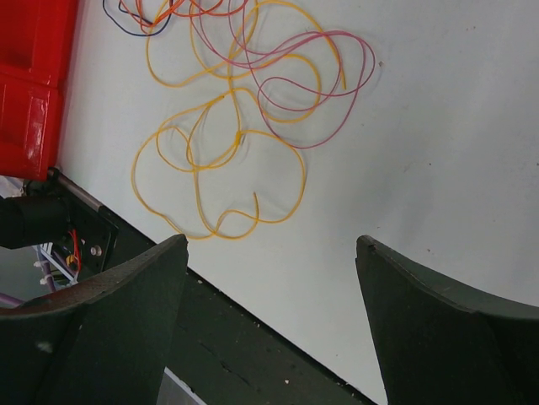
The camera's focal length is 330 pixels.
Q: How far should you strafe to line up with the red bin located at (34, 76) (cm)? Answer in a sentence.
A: To be in line with the red bin located at (34, 76), the fingertips should slide 27.9 centimeters to the left.
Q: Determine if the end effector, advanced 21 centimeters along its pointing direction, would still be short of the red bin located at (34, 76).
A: yes
